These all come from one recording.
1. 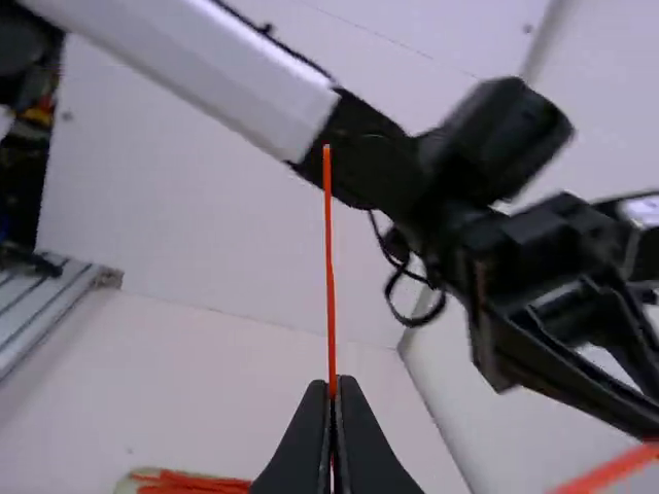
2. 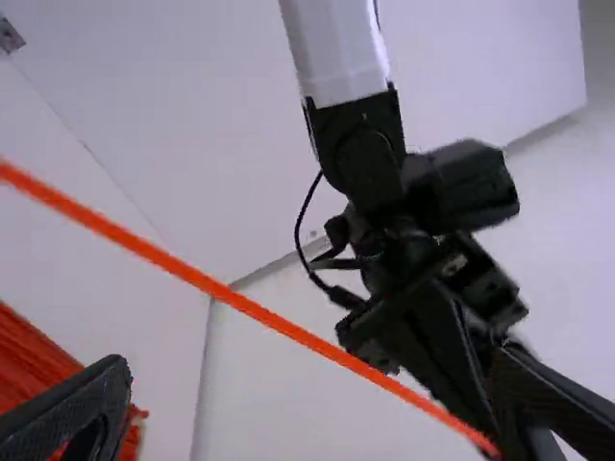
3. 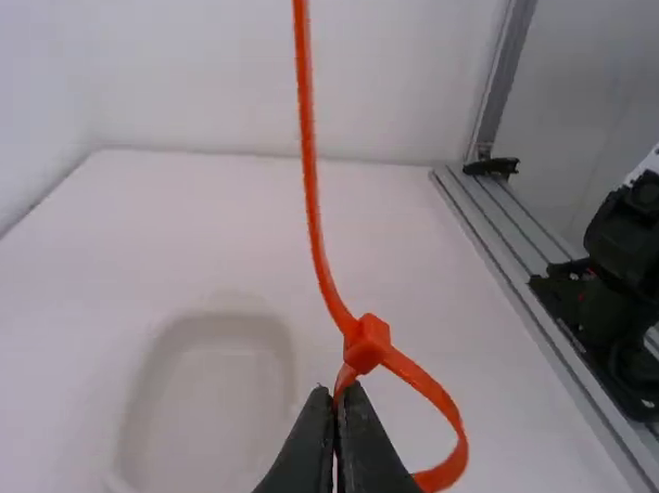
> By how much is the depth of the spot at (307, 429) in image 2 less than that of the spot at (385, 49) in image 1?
13.4 centimetres
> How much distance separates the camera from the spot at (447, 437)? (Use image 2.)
About 48.6 centimetres
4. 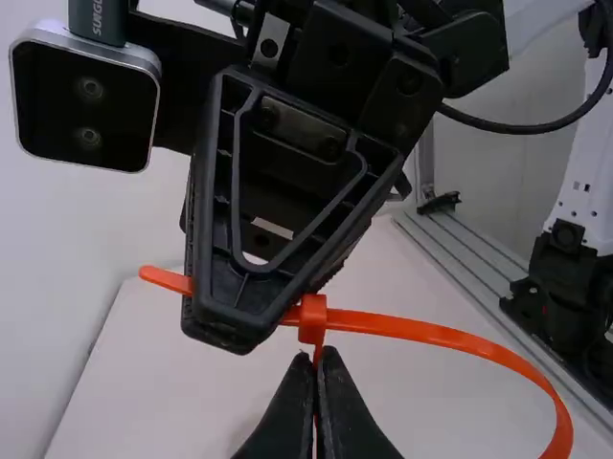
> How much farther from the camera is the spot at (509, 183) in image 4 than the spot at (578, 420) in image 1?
52.3 centimetres
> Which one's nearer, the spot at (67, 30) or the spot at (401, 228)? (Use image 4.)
The spot at (67, 30)
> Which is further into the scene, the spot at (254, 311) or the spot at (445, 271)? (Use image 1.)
The spot at (254, 311)
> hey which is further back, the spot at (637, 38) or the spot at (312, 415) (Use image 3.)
The spot at (637, 38)
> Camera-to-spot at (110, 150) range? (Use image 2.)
About 73.2 centimetres
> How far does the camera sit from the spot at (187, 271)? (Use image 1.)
About 79.8 centimetres
